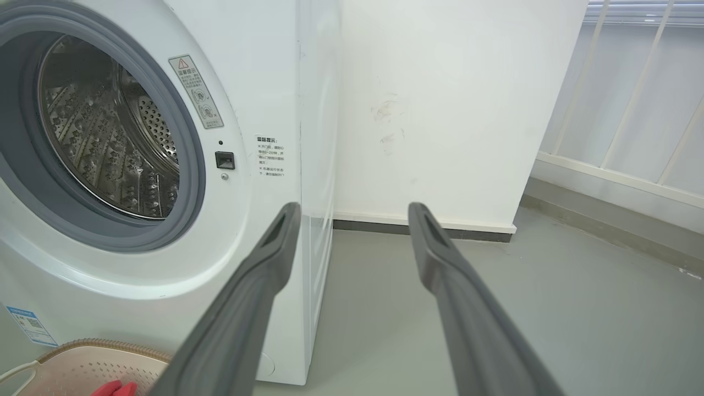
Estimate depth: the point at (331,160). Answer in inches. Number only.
27.5
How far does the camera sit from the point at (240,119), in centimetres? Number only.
30.2
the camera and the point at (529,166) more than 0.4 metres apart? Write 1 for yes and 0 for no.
1
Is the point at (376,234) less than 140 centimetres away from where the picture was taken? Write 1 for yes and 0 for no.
1
